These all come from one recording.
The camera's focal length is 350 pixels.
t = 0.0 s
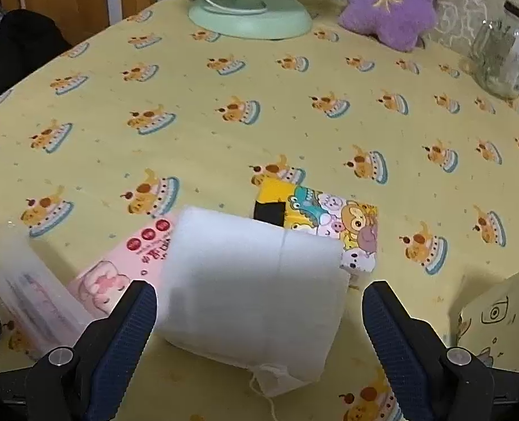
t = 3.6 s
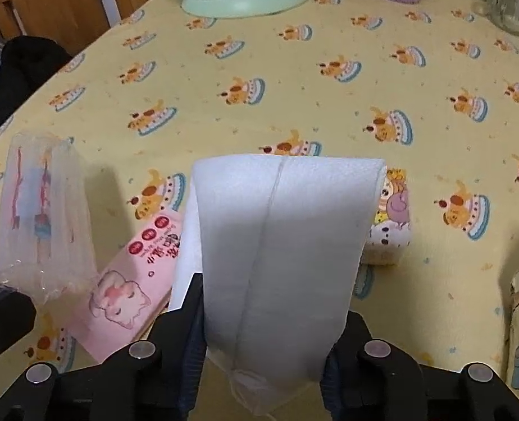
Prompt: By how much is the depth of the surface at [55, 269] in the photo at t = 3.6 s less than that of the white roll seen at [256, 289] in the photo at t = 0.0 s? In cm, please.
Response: 3.7 centimetres

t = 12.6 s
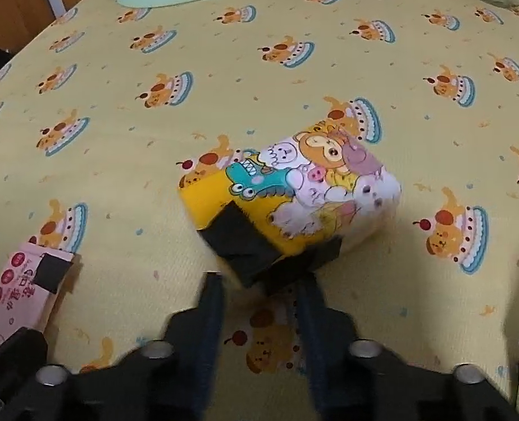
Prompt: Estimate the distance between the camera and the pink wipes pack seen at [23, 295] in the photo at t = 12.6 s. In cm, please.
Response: 12.4 centimetres

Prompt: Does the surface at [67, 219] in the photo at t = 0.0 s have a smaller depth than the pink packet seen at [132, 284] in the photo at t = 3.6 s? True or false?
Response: false

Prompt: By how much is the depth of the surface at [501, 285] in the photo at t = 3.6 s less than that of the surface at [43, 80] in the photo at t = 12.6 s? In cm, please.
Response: 8.7 centimetres

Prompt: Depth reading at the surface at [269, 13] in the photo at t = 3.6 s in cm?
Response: 35.9 centimetres

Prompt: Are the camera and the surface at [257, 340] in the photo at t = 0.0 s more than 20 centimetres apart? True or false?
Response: false

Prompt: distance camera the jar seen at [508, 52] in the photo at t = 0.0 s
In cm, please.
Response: 35.0 centimetres

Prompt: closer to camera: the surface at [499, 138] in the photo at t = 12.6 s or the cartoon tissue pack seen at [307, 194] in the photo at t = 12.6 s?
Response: the cartoon tissue pack seen at [307, 194] in the photo at t = 12.6 s

